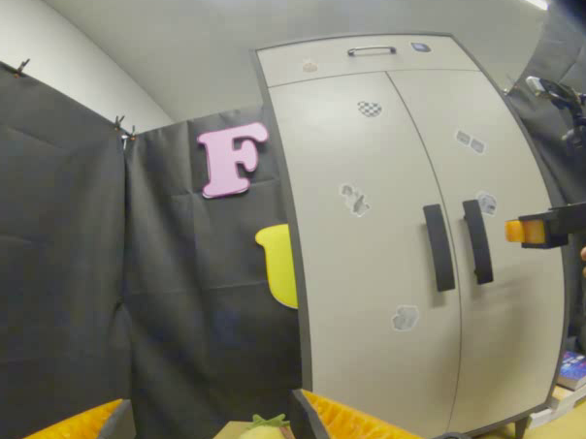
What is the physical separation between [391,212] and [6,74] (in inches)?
46.65

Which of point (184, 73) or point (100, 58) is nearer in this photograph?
point (100, 58)

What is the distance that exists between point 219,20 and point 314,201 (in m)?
2.124

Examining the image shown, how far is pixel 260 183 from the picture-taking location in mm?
1171

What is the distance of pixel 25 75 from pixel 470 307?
4.658 ft

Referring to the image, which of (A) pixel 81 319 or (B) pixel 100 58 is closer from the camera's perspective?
(A) pixel 81 319

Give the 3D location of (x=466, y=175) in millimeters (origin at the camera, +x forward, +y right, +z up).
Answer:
(486, 313, 91)

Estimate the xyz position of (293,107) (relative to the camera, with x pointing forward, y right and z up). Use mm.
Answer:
(592, 13, 256)

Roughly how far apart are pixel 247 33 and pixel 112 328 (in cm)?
237.4

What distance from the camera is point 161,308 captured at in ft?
3.374

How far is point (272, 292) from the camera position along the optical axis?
105.2 centimetres

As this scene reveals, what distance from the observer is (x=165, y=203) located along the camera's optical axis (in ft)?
3.842

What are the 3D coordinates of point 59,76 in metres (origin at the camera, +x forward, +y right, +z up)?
(1.227, -1.235, 1.004)

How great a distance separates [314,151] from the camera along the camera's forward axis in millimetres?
556

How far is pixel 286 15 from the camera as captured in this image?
1.838m

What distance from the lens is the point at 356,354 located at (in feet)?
1.492

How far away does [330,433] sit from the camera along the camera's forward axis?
97mm

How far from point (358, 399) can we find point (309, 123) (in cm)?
56.4

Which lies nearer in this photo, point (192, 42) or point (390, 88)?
point (390, 88)

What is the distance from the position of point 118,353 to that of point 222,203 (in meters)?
0.756

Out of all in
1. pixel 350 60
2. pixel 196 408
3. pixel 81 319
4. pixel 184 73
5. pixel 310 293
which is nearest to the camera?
pixel 310 293

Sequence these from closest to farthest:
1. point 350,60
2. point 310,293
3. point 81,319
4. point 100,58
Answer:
point 310,293 → point 350,60 → point 81,319 → point 100,58

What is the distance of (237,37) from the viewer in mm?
2005
